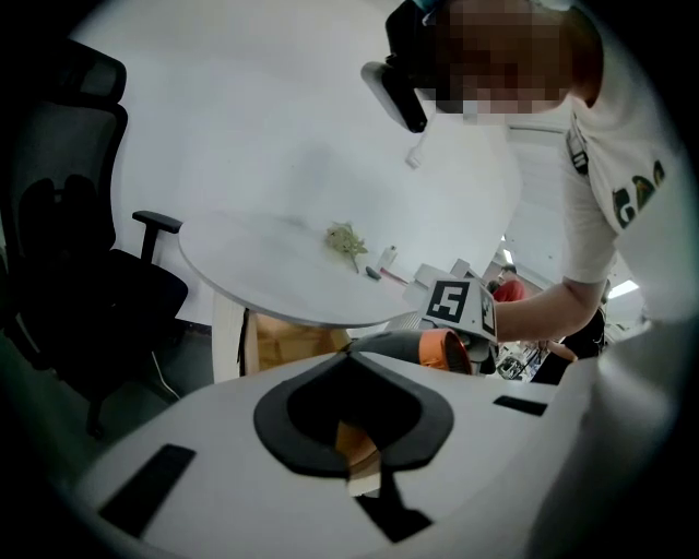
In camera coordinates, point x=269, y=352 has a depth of 39.9 cm.
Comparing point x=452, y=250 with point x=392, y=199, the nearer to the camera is point x=392, y=199.
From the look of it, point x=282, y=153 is 53.5 cm from the camera.
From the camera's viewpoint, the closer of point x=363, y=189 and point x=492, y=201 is point x=363, y=189.
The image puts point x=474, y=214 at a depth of 114.8 cm.
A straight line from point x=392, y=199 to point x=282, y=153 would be 57.3 cm long.
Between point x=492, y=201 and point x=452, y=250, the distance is 68.6 cm.
